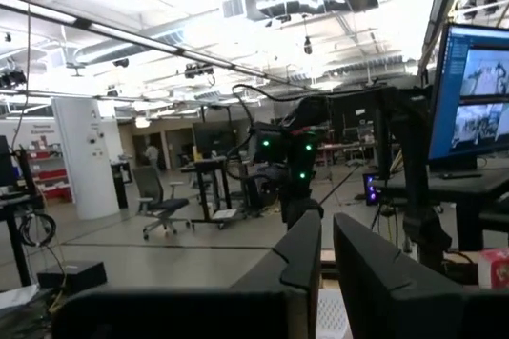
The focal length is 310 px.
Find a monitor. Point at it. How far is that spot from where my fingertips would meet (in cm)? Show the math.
Where the fingertips would meet: pixel (326, 223), depth ~ 11.0 cm
Monitor: pixel (501, 66), depth ~ 85.5 cm
Ahead = object depth - fingertip depth = 85.5 - 11.0 = 74.5 cm
Right of the fingertips ~ 56.0 cm
Down from the fingertips ~ -31.0 cm
Straight-line distance = sqrt(ahead**2 + right**2 + down**2) = sqrt(74.5**2 + 56.0**2 + (-31.0)**2) = 98.2 cm
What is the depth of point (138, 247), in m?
3.219
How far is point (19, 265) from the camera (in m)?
2.294
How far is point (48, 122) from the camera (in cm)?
454.6
